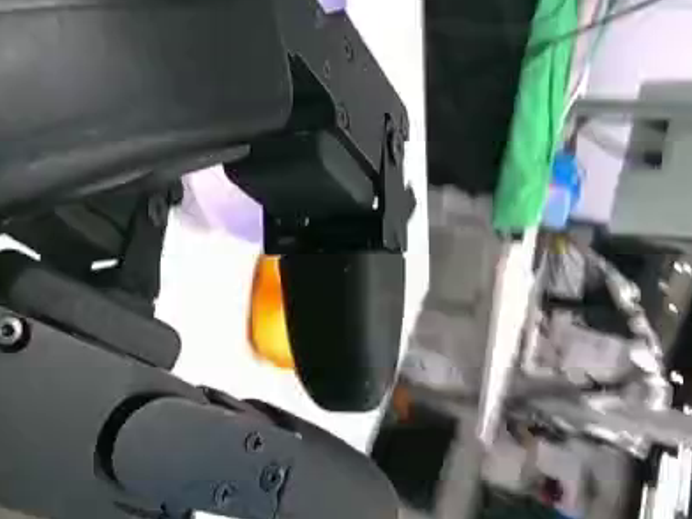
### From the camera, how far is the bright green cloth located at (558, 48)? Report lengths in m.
0.809

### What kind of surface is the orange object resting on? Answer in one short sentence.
It is resting on a bright white surface.

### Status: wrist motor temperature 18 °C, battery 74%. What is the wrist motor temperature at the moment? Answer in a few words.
It's 18 °C.

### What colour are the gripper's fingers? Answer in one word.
Black

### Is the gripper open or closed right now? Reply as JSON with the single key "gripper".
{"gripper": "open"}

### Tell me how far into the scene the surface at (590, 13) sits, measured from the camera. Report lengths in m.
0.897

